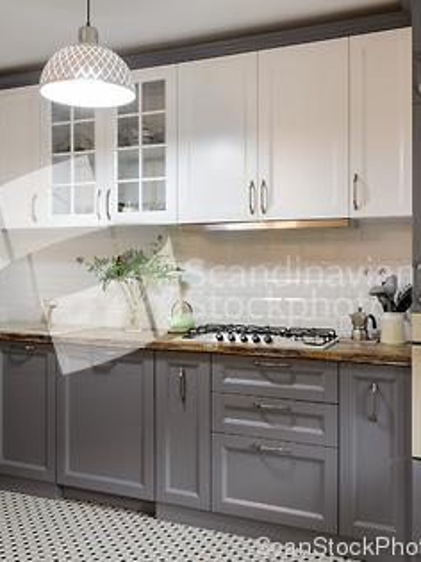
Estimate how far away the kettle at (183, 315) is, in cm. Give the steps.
Opposite edges: (181, 301), (181, 332)
Actual size ≈ 18.2 cm
Apparent size = 332 - 301 = 31 px
Focal length ≈ 600 px
Depth = focal length × actual size / apparent size = 600 × 18.2 / 31 = 352.3 cm
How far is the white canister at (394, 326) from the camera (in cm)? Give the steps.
Opposite edges: (392, 312), (392, 345)
Actual size ≈ 16.1 cm
Apparent size = 345 - 312 = 33 px
Depth = focal length × actual size / apparent size = 600 × 16.1 / 33 = 292.7 cm
